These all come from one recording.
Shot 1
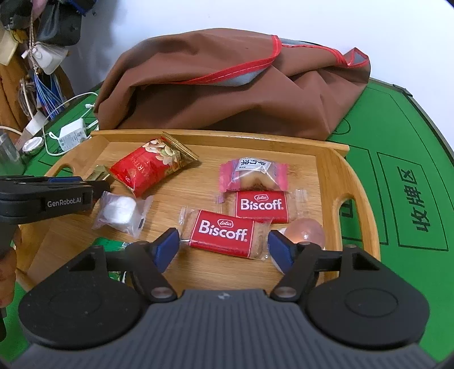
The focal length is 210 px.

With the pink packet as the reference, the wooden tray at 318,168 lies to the right in the picture.
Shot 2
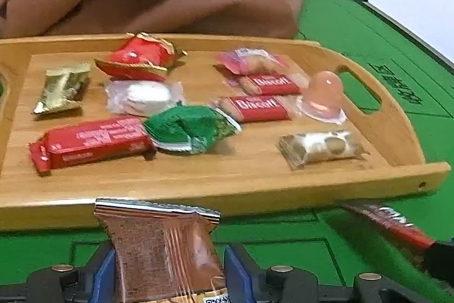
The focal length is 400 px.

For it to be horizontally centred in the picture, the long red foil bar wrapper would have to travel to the right.
